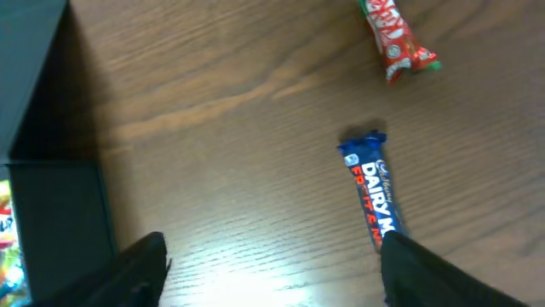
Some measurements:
Q1. Sorting the blue Dairy Milk bar near (x=374, y=196) and the red-and-green wrapped bar near (x=393, y=25) by pixel row counted from the top, largest first, which ends up first in the list: the blue Dairy Milk bar near (x=374, y=196) or the red-and-green wrapped bar near (x=393, y=25)?
A1. the blue Dairy Milk bar

Q2. A horizontal line sweeps up the photo from the bottom edge. Which of the red-and-green wrapped bar near (x=393, y=25) or the blue Dairy Milk bar near (x=374, y=196) does it touch first?
A2. the blue Dairy Milk bar

